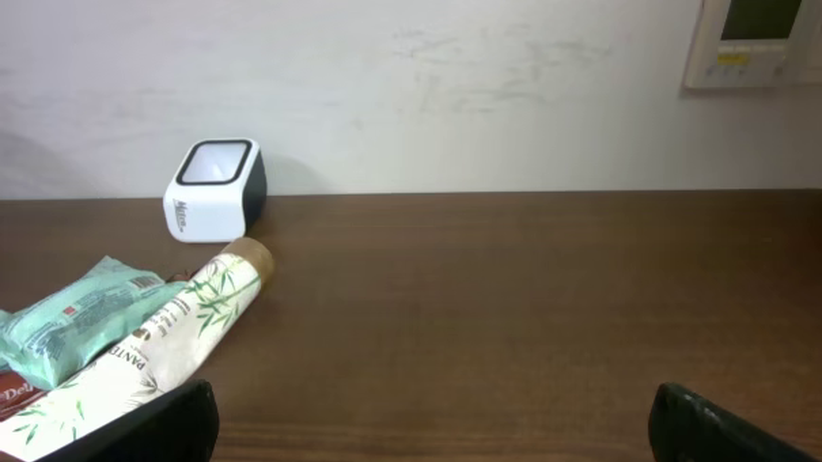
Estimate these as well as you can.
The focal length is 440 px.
the teal packet at (56,334) left-right offset	Left 9.7 in.
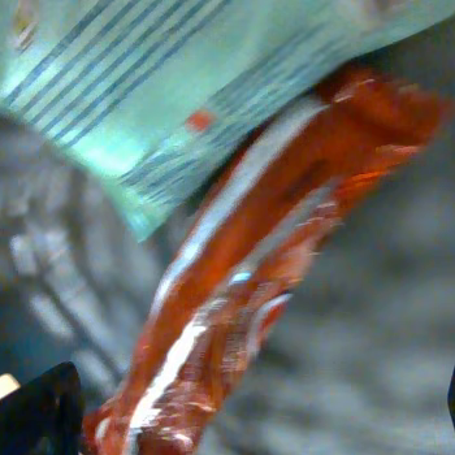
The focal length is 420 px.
the pale green packet left-right offset	Left 1.2 in.
